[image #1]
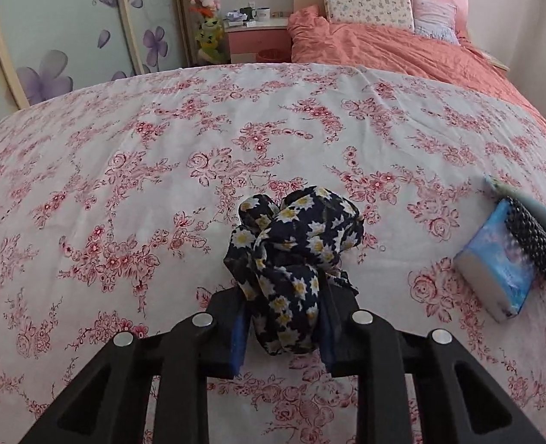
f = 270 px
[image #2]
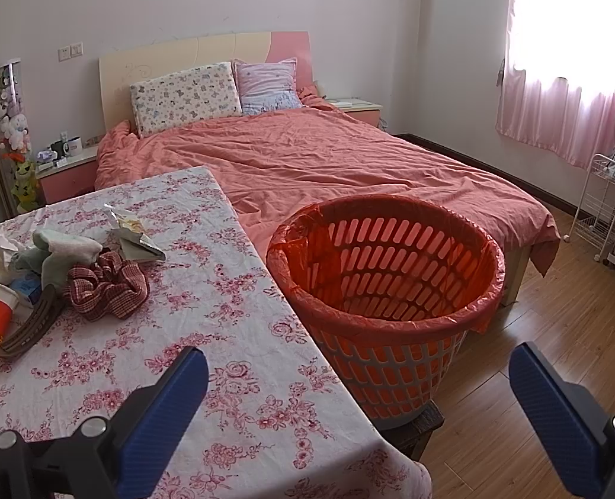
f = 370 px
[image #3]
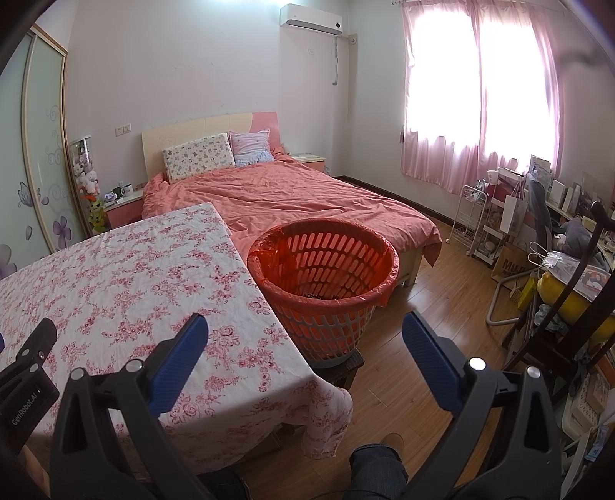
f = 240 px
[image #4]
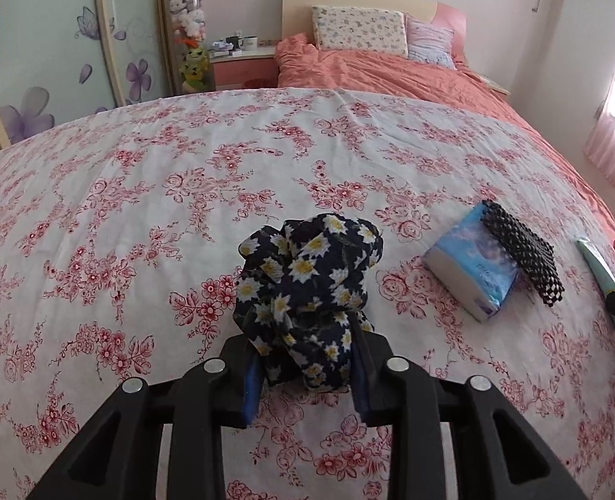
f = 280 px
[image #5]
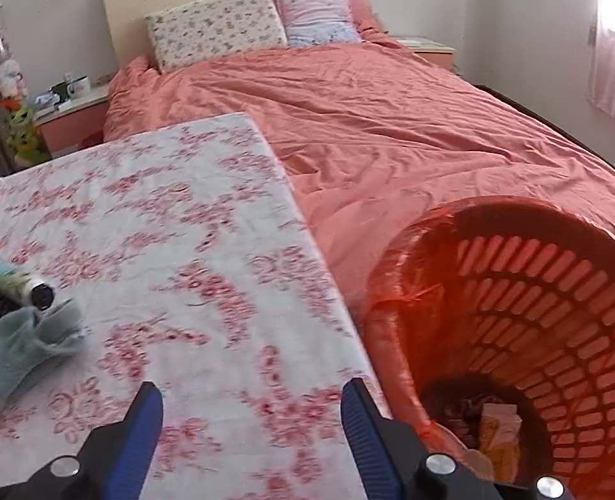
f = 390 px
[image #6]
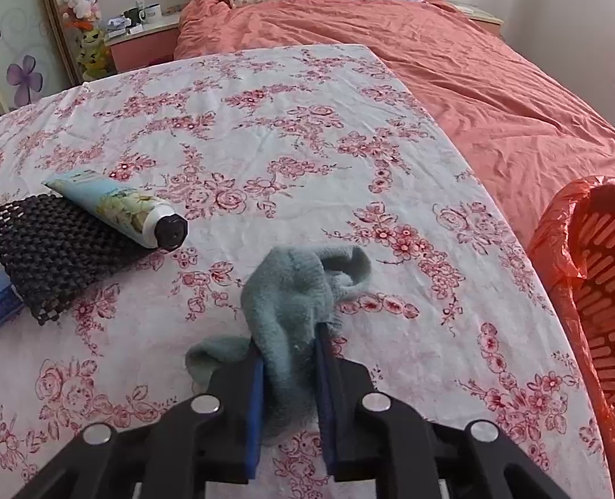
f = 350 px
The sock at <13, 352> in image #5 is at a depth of 6.3 in.
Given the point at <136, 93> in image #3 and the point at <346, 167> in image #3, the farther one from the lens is the point at <346, 167> in image #3.
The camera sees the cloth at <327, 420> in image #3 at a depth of 10.1 in.
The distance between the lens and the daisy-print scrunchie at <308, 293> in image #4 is 3.5 in.
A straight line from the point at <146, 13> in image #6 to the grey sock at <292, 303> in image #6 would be 84.2 in long.
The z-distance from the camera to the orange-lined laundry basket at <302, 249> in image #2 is 17.8 in.
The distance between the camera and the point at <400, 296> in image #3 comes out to 53.2 in.
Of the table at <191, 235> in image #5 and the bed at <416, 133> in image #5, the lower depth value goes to the table.
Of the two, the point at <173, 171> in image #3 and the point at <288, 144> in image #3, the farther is the point at <288, 144> in image #3.
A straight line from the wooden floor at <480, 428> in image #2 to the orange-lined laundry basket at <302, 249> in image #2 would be 33.8 in long.
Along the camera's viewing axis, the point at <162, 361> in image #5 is 7.3 in out.
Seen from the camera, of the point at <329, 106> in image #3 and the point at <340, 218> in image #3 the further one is the point at <329, 106> in image #3.
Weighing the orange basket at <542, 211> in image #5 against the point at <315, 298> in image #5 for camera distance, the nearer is the point at <315, 298> in image #5.
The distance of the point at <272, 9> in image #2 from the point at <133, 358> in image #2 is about 104.4 in.
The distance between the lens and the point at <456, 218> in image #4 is 7.2 in.
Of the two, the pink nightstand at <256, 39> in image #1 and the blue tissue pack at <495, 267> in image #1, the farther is the pink nightstand.
